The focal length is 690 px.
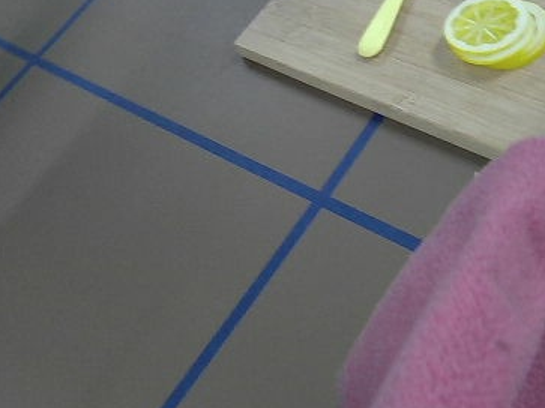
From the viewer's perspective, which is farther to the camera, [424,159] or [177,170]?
[177,170]

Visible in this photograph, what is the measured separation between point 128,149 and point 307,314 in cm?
24.4

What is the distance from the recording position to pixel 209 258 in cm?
52.0

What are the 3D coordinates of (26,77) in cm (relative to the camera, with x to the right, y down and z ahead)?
(-25.5, -13.2, 72.8)

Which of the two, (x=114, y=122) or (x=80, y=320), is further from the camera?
(x=114, y=122)

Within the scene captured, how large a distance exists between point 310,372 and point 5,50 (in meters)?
0.532

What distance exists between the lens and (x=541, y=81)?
1.531 ft

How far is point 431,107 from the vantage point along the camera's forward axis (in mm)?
491

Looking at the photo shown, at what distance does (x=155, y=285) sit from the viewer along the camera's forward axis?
52.6cm

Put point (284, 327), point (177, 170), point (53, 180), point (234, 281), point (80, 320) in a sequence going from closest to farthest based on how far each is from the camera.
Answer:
1. point (284, 327)
2. point (234, 281)
3. point (80, 320)
4. point (177, 170)
5. point (53, 180)

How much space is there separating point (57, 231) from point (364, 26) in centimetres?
30.8

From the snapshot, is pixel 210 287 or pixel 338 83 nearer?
pixel 210 287

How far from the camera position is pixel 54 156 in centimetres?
64.6

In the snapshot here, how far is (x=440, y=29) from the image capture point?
1.723ft

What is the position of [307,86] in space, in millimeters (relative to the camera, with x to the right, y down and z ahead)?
(29, -97, 568)

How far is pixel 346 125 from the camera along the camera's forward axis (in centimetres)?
53.3

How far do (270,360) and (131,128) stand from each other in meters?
0.270

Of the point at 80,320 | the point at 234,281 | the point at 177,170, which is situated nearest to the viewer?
the point at 234,281

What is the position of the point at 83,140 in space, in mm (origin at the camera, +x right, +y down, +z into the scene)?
(-173, -59, 644)

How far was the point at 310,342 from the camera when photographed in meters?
0.454

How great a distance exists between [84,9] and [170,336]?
0.418 m

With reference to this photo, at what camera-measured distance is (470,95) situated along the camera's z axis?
484 mm

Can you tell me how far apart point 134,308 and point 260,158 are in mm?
148
